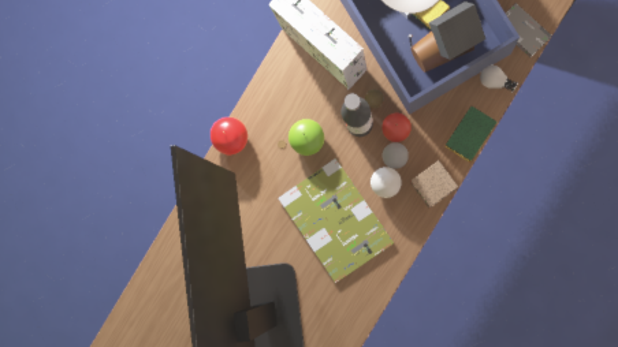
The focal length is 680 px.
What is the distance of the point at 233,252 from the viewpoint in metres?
1.325

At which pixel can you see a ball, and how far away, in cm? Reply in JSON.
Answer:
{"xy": [395, 155], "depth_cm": 147.2}

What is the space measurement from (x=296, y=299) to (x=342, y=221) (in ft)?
0.665

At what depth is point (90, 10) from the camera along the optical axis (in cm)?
264.9

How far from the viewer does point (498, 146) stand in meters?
2.380

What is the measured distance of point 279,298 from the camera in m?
1.518

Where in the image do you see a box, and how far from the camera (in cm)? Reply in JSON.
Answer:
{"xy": [527, 30], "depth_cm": 149.9}

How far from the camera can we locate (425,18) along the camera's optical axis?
1.492 m

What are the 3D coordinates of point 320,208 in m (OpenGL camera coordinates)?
(0.026, -0.079, -1.527)

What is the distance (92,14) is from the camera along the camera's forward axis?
264.7cm

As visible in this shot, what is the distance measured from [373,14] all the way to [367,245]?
0.523 meters

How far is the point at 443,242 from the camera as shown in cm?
236.8

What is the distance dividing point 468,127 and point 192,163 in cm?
64.4

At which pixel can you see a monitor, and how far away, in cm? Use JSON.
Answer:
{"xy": [229, 331], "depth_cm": 121.3}

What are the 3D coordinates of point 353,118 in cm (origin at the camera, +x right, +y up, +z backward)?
(9.0, 11.0, -138.3)

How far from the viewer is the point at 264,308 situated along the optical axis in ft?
4.622

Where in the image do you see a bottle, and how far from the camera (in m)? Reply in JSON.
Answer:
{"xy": [357, 115], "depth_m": 1.375}
